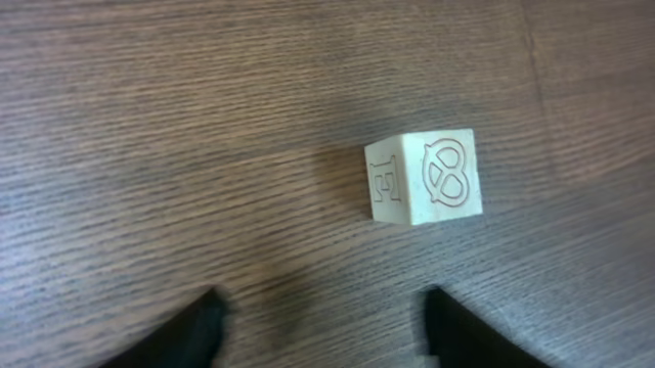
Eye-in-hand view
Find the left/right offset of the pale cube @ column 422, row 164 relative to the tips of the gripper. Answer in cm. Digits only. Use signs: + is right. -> 3.2
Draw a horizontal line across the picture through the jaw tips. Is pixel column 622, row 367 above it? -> no
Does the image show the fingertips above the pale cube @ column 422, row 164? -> no
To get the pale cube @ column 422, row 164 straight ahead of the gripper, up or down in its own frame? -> up
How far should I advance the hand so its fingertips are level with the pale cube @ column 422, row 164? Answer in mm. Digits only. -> 31
